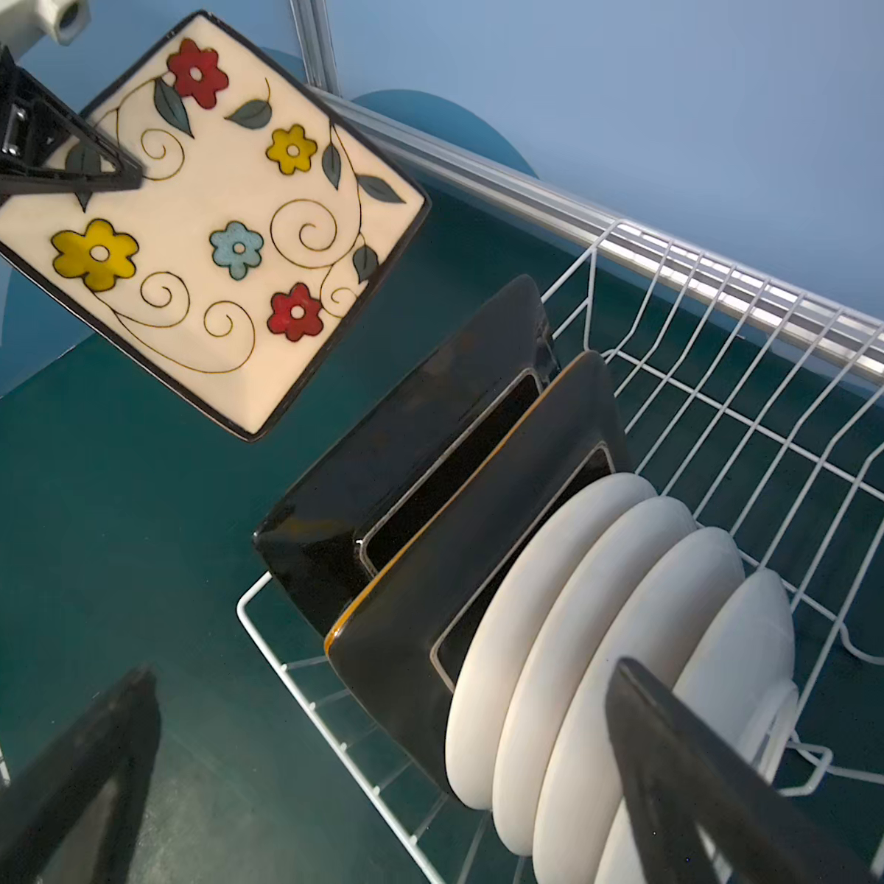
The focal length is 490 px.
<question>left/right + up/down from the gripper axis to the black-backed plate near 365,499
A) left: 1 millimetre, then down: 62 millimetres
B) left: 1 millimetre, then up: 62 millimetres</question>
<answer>A)</answer>
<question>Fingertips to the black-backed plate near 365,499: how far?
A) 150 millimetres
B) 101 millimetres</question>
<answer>A)</answer>
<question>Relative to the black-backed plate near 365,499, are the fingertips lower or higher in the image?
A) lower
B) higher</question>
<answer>A)</answer>
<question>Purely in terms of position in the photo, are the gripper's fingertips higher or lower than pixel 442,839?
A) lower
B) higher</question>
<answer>B)</answer>
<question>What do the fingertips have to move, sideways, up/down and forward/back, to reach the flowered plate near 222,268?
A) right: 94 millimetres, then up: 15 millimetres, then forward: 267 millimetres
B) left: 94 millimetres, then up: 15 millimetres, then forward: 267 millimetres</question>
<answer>B)</answer>
